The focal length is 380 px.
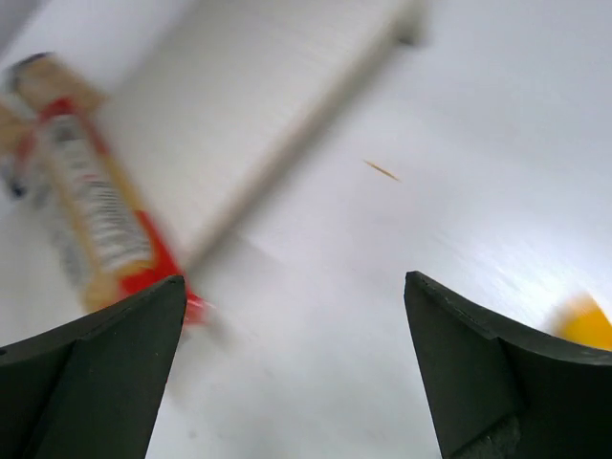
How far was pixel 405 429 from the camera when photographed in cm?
26.1

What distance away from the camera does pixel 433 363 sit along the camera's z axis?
0.116 metres

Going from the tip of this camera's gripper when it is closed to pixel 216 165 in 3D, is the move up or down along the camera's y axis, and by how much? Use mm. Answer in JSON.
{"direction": "up", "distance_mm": 71}

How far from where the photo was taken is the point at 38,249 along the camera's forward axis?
421 mm

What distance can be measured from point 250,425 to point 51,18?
25.64 inches

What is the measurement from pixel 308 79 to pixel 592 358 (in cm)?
26.8

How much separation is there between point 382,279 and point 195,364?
17.7 cm

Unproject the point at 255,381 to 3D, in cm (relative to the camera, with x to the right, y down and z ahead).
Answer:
(-4.2, 12.1, 30.6)

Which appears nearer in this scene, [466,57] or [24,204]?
[466,57]

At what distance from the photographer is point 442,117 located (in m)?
0.320

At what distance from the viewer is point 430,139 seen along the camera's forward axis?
318 mm

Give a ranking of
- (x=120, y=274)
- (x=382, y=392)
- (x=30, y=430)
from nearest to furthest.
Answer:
(x=30, y=430), (x=120, y=274), (x=382, y=392)

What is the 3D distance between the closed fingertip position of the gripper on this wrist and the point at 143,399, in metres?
0.065

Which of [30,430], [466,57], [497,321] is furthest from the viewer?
[466,57]

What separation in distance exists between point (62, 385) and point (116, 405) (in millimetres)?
24

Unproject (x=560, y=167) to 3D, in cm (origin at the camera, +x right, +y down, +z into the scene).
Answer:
(18.8, -4.8, 27.7)

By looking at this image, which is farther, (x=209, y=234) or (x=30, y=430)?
(x=209, y=234)

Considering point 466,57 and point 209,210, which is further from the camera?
point 466,57

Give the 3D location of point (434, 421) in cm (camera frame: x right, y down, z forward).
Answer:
(3.9, 5.9, 11.6)

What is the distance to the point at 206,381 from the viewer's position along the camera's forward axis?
319 mm

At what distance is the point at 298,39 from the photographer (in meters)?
0.302

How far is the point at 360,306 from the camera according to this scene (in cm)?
29.6

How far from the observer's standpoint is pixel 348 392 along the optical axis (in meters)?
0.281

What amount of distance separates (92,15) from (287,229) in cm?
47.1

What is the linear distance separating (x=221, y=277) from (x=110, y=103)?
0.198 metres

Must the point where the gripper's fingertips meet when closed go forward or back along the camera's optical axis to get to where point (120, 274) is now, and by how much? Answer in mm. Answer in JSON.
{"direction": "forward", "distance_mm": 97}

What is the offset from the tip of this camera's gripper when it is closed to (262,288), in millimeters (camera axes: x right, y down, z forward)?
(-34, 29, 178)
